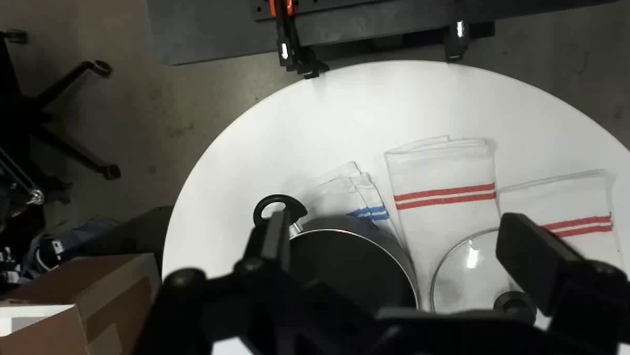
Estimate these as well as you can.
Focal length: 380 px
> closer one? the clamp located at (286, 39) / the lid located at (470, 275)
The clamp
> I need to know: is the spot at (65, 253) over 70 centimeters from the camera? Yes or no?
Yes
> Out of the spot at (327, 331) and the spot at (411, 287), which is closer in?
The spot at (327, 331)
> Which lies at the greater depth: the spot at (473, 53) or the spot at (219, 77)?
The spot at (219, 77)
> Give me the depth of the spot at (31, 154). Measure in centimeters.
186.2 centimeters
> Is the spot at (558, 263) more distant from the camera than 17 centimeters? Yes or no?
No
